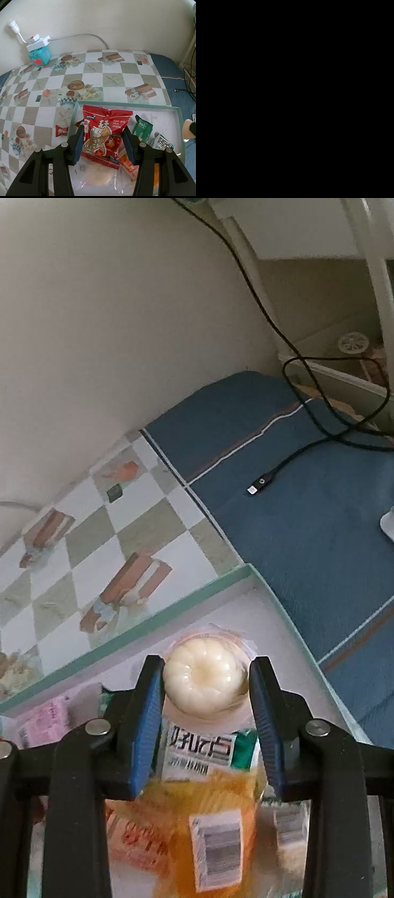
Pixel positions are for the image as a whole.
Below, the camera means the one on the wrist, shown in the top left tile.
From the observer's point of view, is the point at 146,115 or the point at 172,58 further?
the point at 172,58

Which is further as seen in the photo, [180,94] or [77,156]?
[180,94]

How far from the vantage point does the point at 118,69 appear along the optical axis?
0.309m

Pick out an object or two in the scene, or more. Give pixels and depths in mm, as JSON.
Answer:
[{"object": "green-rimmed tray", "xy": [133, 104], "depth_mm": 209}, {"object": "red peanut packet", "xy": [103, 132], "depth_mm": 104}]

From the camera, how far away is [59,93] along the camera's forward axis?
268 mm

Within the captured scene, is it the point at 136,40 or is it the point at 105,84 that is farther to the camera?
the point at 136,40

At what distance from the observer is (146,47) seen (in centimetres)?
35.8

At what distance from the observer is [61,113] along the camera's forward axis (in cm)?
23.3

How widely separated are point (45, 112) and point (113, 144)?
0.717 ft

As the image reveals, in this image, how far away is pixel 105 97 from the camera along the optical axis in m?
0.251

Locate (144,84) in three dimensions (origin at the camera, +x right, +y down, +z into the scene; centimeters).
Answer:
(14.9, -4.7, 27.0)

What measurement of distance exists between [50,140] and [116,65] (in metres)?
0.321

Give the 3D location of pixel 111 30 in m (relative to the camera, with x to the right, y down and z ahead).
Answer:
(0.053, -0.281, 0.308)

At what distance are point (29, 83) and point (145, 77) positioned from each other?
448 mm

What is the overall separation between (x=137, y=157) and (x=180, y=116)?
0.235m

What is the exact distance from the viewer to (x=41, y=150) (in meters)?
0.064

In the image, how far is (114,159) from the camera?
0.328ft

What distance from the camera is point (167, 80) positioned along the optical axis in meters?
0.282
